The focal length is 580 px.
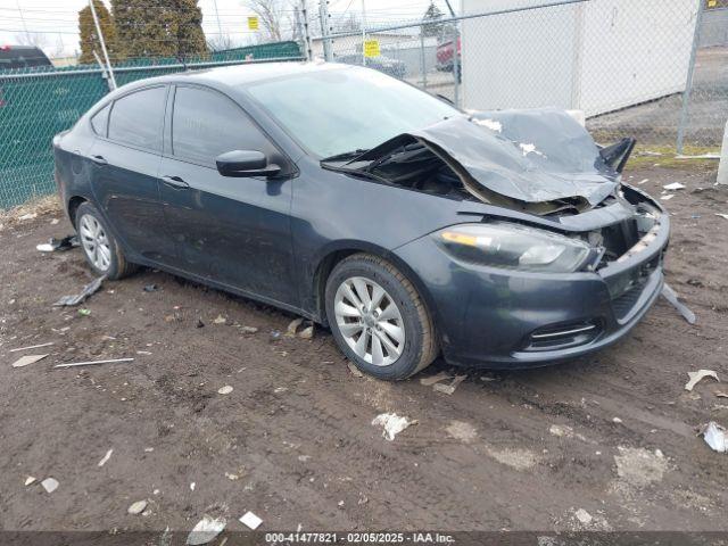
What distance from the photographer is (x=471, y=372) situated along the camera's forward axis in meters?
3.30

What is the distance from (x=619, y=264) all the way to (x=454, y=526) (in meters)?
1.50

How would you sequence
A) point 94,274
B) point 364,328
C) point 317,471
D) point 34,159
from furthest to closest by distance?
1. point 34,159
2. point 94,274
3. point 364,328
4. point 317,471

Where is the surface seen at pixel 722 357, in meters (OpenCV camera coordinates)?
(1.97, 0.47, 3.20)

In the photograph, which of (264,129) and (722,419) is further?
(264,129)

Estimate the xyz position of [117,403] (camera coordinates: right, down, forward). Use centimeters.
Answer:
(-142, 75, 336)

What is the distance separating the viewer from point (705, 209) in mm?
5562

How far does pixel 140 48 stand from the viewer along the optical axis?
54.6ft

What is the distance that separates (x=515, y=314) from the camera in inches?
108

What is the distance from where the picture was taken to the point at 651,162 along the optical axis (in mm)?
7633

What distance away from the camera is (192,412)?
3213 millimetres

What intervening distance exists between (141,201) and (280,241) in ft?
4.84

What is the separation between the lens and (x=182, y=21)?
653 inches

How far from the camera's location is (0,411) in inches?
134

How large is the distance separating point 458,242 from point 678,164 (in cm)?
580

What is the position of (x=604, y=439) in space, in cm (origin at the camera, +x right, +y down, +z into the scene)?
(111, 77, 269)

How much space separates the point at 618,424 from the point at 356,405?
4.25 ft

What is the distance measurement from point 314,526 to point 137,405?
1.48 m

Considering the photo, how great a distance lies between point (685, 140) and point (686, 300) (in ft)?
20.2

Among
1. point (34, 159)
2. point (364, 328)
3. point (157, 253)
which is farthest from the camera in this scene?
point (34, 159)

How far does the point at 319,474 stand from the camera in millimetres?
2641

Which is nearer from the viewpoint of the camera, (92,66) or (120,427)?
(120,427)

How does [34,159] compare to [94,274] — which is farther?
[34,159]
